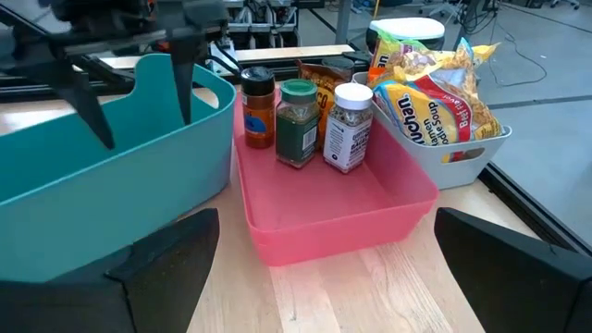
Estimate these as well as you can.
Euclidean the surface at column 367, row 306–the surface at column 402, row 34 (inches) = 68.6
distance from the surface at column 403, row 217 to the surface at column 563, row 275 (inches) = 9.1
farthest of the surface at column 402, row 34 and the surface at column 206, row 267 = surface at column 402, row 34
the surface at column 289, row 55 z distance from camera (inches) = 28.0
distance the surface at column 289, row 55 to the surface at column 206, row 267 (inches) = 26.9
